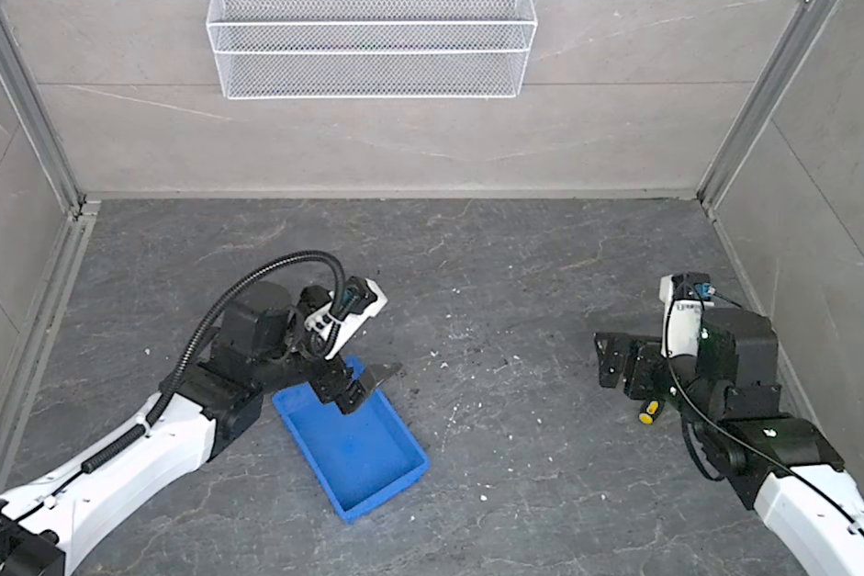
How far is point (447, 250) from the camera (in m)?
1.16
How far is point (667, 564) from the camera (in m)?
0.83
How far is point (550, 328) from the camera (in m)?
1.06
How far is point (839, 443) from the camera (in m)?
0.96
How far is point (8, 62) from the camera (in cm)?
101.6
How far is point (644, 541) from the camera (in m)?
0.85
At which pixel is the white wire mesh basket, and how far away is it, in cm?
(262, 48), 95.9 cm
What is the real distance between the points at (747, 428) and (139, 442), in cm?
51.2
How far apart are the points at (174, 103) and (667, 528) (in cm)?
96.5
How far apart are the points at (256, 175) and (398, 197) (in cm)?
26.9
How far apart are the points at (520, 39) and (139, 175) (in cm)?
72.5
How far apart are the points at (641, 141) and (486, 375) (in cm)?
52.4
